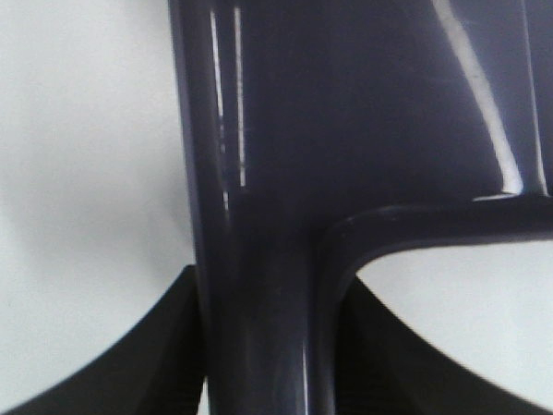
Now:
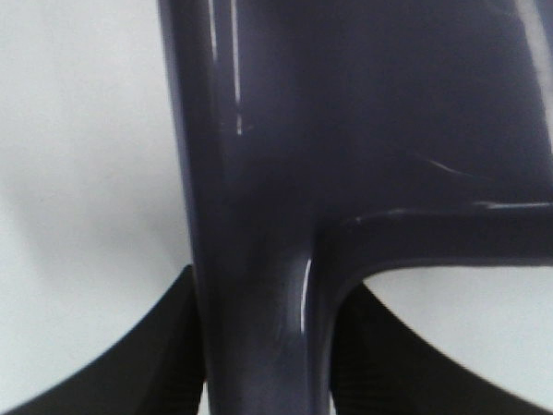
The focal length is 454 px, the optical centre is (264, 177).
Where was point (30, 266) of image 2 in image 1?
[62, 270]
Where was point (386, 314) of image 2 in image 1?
on the gripper
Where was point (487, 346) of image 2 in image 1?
[463, 323]
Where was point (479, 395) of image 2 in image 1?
on the gripper
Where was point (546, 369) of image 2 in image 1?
[510, 341]
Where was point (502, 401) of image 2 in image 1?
on the gripper
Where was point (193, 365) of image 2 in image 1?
on the gripper
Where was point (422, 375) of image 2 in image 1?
on the gripper
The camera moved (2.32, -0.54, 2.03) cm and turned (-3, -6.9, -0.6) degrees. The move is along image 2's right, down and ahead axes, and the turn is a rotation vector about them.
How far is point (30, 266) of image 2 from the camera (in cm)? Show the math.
Match in image 1: (62, 270)
Lens distortion: small
Corrected for the turn = (62, 270) rotated by (3, 6.9, 0.6) degrees = (125, 240)
Shift in x = 125 - 30 = 95 px
Pixels from centre = 125 - 264 = -139 px
Depth = (focal length * move right - pixels from centre * move ahead) / shift = (454 * 2.32 - (-139) * 2.03) / 95 = (1053.28 - (-282.17)) / 95 = 1335.45 / 95 = 14.1 cm
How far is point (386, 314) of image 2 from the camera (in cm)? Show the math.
Match in image 1: it moves with the camera, so can't triangulate
Depth: about 9.1 cm
